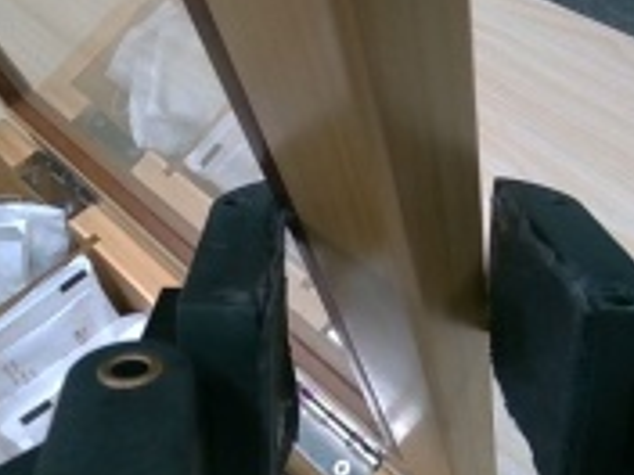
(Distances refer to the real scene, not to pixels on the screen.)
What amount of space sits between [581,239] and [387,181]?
0.081 ft

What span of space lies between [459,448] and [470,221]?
0.259 ft

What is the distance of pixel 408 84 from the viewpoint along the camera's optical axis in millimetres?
67

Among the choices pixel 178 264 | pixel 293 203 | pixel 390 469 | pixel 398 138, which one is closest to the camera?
pixel 398 138

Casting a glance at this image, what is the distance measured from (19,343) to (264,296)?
0.649ft

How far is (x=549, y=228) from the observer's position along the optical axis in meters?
0.087

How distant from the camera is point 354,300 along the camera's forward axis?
0.108 metres

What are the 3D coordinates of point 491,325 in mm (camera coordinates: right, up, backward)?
(23, -11, -103)

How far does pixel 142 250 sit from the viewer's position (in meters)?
0.258

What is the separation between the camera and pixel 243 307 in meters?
0.073

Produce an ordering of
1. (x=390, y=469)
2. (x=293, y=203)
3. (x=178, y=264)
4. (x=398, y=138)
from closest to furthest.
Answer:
(x=398, y=138)
(x=293, y=203)
(x=390, y=469)
(x=178, y=264)

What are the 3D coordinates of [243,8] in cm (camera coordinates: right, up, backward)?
(-0.7, 2.1, -6.9)

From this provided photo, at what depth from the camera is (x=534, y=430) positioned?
8.7cm

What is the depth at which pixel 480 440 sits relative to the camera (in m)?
0.165

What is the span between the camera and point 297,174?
88 mm

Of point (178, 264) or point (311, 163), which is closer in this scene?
point (311, 163)

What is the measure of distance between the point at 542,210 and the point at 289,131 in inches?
1.27

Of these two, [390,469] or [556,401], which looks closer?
[556,401]

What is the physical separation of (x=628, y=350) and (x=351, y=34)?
0.130ft

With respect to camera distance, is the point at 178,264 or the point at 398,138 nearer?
the point at 398,138

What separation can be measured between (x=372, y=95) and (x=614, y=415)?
0.039 meters

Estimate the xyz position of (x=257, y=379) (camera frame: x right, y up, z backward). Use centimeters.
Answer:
(-0.6, -1.3, -7.5)

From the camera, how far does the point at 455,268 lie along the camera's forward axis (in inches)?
3.60
